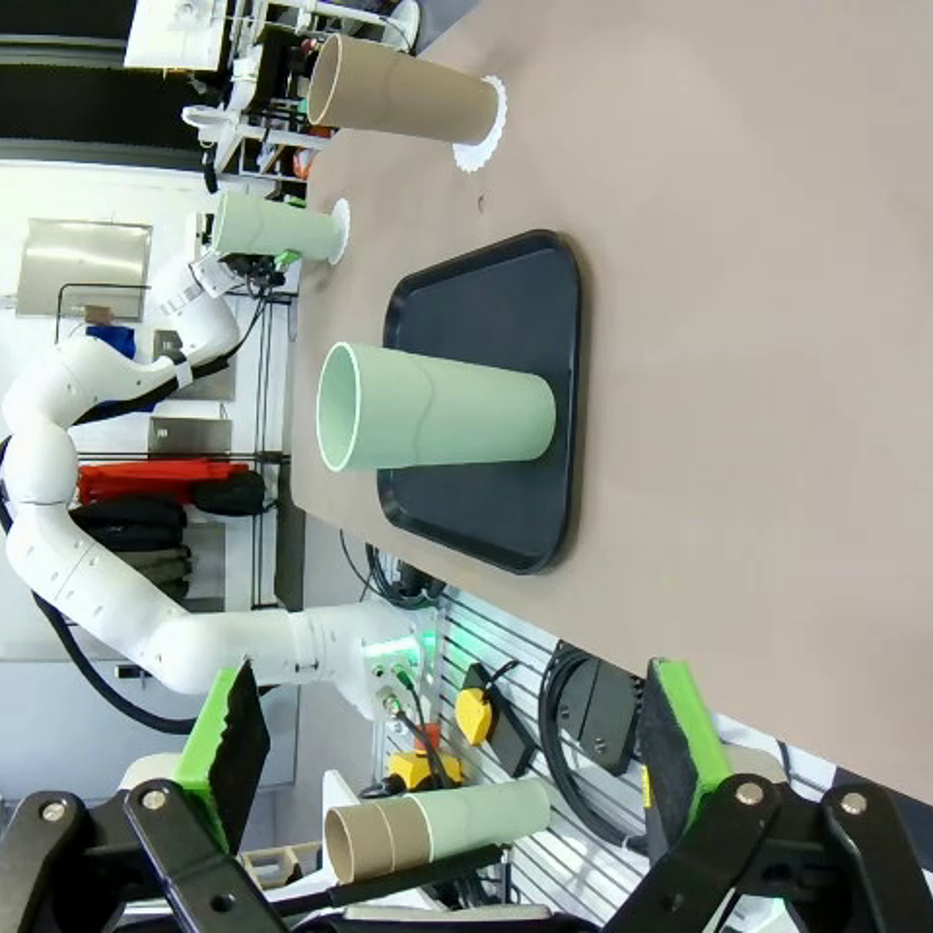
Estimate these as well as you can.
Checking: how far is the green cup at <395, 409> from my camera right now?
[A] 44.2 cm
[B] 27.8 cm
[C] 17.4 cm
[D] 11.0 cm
[A]
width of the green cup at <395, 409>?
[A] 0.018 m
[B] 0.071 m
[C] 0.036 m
[B]
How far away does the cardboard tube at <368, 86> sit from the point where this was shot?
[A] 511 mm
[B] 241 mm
[A]
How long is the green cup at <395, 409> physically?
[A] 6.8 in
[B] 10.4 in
[A]
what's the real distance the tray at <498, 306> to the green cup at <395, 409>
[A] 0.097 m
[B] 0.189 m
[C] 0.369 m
[B]
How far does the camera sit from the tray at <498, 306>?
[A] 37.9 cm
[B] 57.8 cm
[B]
